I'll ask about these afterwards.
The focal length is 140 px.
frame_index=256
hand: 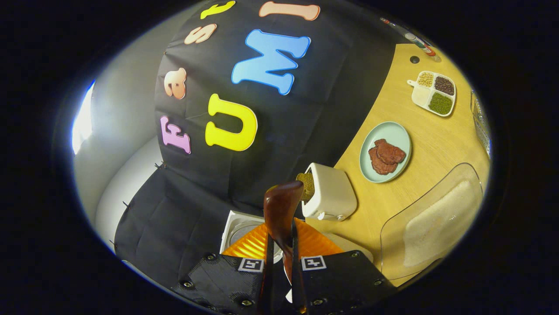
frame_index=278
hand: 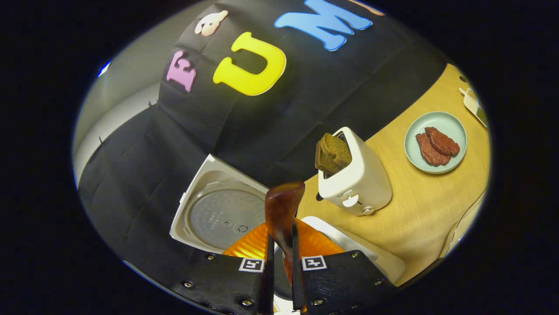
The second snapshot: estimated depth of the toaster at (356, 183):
24 cm
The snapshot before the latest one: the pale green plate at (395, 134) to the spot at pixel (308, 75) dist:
42 cm
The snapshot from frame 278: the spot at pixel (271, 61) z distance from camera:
42 cm
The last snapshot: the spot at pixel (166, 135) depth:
84 cm
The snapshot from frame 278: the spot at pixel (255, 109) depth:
58 cm
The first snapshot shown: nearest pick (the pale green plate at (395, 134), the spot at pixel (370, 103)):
The pale green plate at (395, 134)
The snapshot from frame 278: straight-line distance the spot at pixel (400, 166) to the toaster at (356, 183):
21 cm
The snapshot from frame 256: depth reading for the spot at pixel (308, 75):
47 cm
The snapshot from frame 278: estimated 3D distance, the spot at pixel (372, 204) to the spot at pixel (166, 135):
133 cm
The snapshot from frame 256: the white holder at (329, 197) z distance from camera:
41 cm
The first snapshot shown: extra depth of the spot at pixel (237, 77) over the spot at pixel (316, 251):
45 cm
